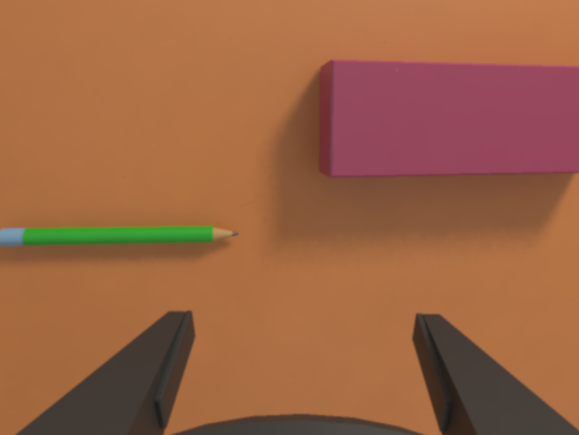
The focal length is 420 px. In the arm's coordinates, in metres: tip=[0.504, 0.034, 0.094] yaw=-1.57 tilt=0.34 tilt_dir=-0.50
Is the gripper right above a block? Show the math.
Block: at (469, 119)
Spot straight below the gripper: (267, 222)
Offset right in the picture ≈ 0.102 m
Offset up in the picture ≈ 0.059 m
Picture right, in the arm's axes = (cos(yaw), sin(yaw)) = (cos(-1.57), sin(-1.57)) = (0.001, -1.000)
Picture up, in the arm's axes = (-sin(yaw), cos(yaw)) = (1.000, 0.001)
Move = offset right * picture right + offset up * picture up = 0.102 * (0.001, -1.000) + 0.059 * (1.000, 0.001) = (0.059, -0.102) m
Goal = tip + move = (0.504, 0.034) + (0.059, -0.102) = (0.563, -0.068) m
Distance to move = sqrt(0.059^2 + (-0.102)^2) = 0.118 m
Lined up (within 0.02 m)? 0.118 >= 0.02, so no
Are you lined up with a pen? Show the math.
Pen: at (110, 235)
Spot straight below the gripper: (267, 222)
Offset right in the picture ≈ -0.082 m
Offset up in the picture ≈ -0.002 m
Picture right, in the arm's axes = (cos(yaw), sin(yaw)) = (cos(-1.57), sin(-1.57)) = (0.001, -1.000)
Picture up, in the arm's axes = (-sin(yaw), cos(yaw)) = (1.000, 0.001)
Move = offset right * picture right + offset up * picture up = -0.082 * (0.001, -1.000) + (-0.002) * (1.000, 0.001) = (-0.002, 0.082) m
Goal = tip + move = (0.504, 0.034) + (-0.002, 0.082) = (0.502, 0.116) m
Distance to move = sqrt((-0.002)^2 + 0.082^2) = 0.082 m
Lined up (within 0.02 m)? 0.082 >= 0.02, so no
